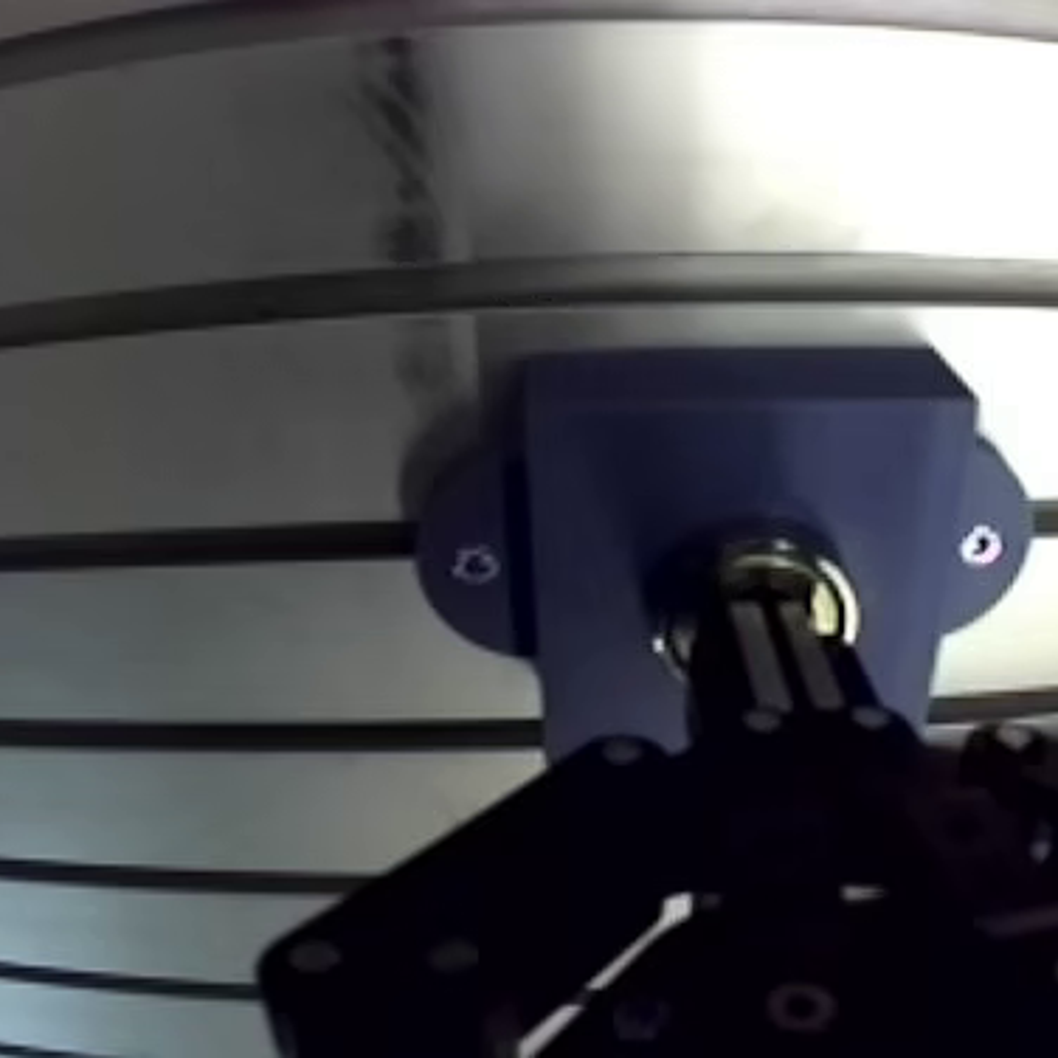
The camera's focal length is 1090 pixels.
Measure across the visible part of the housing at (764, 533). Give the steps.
Physical size: about 11.8 cm
Opposite edges: (418, 568), (1031, 507)
Apparent size = sqrt((1031 - 418)^2 + (568 - 507)^2) = 616 px
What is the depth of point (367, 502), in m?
0.20
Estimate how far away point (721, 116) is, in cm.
16.7
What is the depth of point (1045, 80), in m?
0.16
